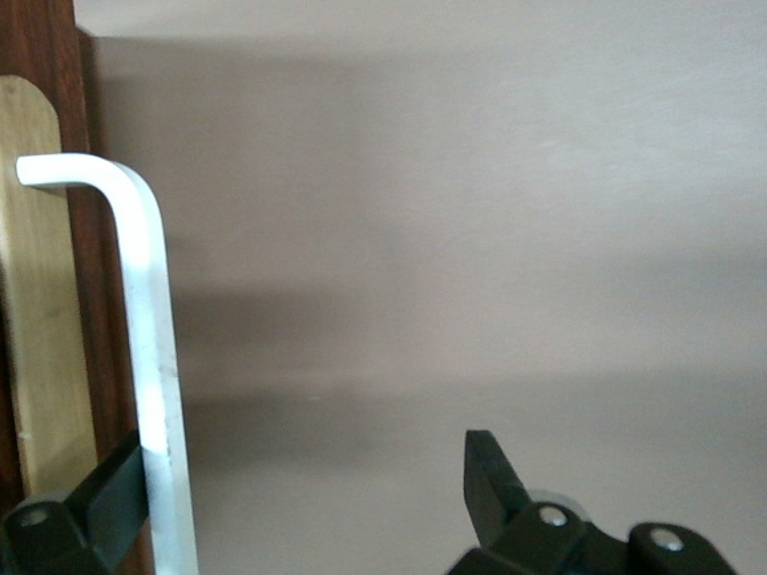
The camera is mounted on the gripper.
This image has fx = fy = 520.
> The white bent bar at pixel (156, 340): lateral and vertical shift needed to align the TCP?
1.5in left, 1.8in up
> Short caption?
Robot gripper at a pale bent handle
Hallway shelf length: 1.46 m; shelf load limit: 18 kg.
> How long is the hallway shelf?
1.46 m
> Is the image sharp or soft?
Fairly soft and grainy
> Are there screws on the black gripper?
Yes, there are.
